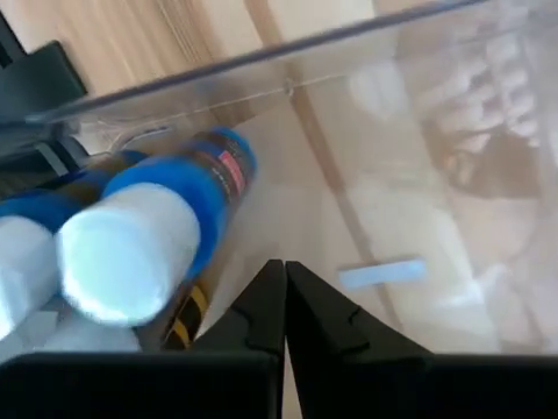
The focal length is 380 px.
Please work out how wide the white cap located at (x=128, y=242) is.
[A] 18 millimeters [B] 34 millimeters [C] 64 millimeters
B
